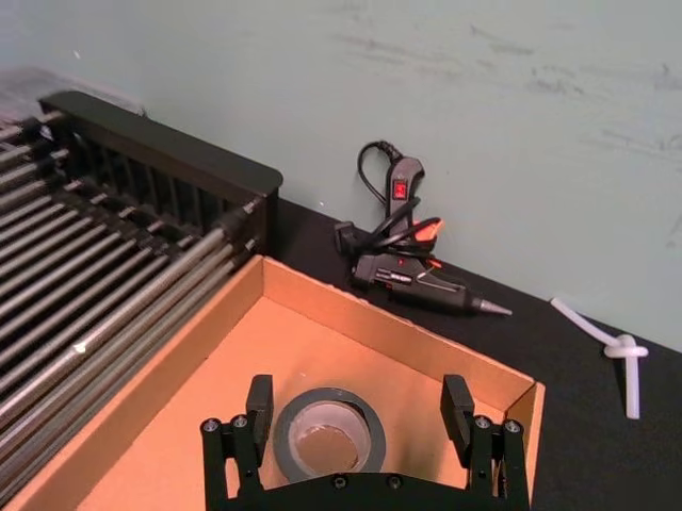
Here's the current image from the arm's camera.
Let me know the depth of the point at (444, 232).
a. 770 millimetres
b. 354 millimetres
b.
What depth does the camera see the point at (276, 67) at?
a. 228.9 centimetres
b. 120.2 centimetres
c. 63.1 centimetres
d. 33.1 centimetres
d.
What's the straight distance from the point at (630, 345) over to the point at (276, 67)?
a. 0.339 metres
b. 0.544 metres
a.
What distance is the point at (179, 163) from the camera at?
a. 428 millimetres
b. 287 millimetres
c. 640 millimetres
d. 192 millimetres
b.
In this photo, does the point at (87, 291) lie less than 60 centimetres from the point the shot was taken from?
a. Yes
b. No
a.
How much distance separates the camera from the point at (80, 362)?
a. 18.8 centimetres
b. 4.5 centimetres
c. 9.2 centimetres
a.
